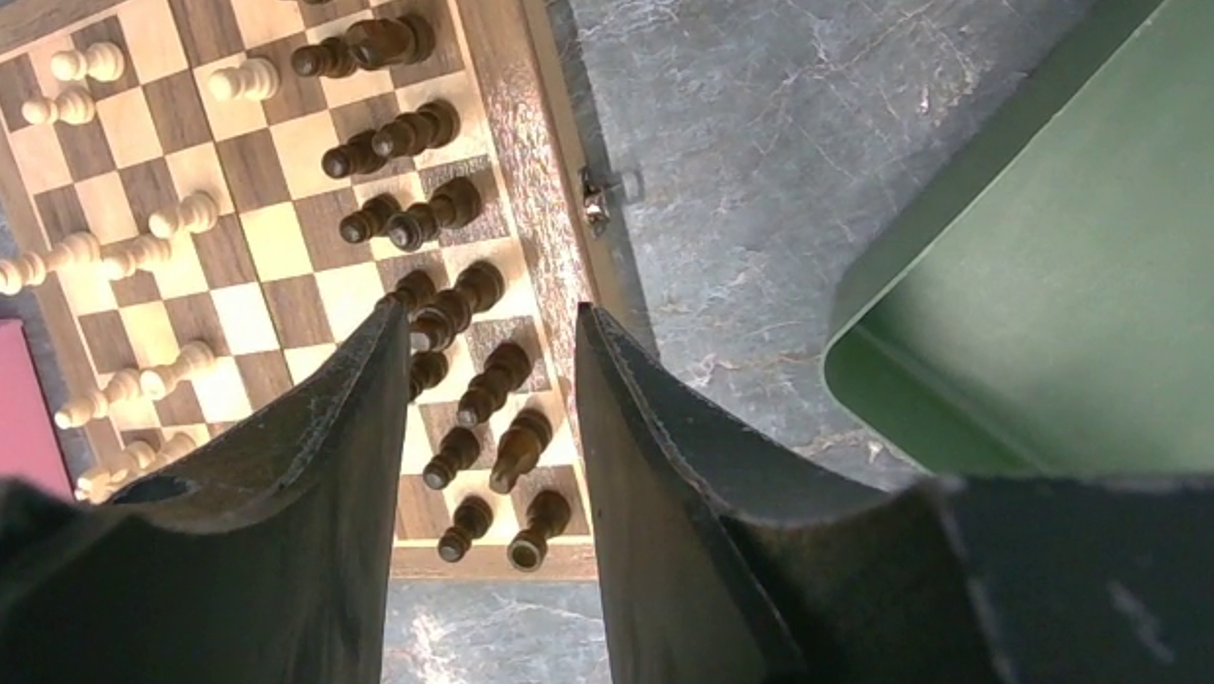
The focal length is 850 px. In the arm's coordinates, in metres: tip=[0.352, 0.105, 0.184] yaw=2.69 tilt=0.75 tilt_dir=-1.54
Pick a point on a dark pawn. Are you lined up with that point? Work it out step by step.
Dark pawn: pixel (549, 512)
Going straight down, the gripper lands at: (684, 168)
Gap right in the picture ≈ -0.040 m
Gap up in the picture ≈ -0.131 m
Picture right, in the arm's axes = (cos(yaw), sin(yaw)) = (cos(2.69), sin(2.69)) = (-0.900, 0.436)
Picture up, in the arm's axes = (-sin(yaw), cos(yaw)) = (-0.436, -0.900)
Move = gap right × picture right + gap up × picture up = -0.040 × (-0.900, 0.436) + (-0.131) × (-0.436, -0.900) = (0.093, 0.100) m
New position = tip + move = (0.352, 0.105) + (0.093, 0.100) = (0.445, 0.205) m
Distance to move = √(0.093² + 0.100²) = 0.137 m
Lined up (within 0.02 m)? 0.137 ≥ 0.02, so no
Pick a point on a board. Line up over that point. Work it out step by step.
Board: pixel (265, 287)
Going straight down, the gripper lands at: (684, 168)
Gap right in the picture ≈ -0.169 m
Gap up in the picture ≈ -0.055 m
Picture right, in the arm's axes = (cos(yaw), sin(yaw)) = (cos(2.69), sin(2.69)) = (-0.900, 0.436)
Picture up, in the arm's axes = (-sin(yaw), cos(yaw)) = (-0.436, -0.900)
Move = gap right × picture right + gap up × picture up = -0.169 × (-0.900, 0.436) + (-0.055) × (-0.436, -0.900) = (0.176, -0.024) m
New position = tip + move = (0.352, 0.105) + (0.176, -0.024) = (0.528, 0.081) m
Distance to move = √(0.176² + (-0.024)²) = 0.178 m
Lined up before moving (within 0.02 m)? 0.178 ≥ 0.02, so no
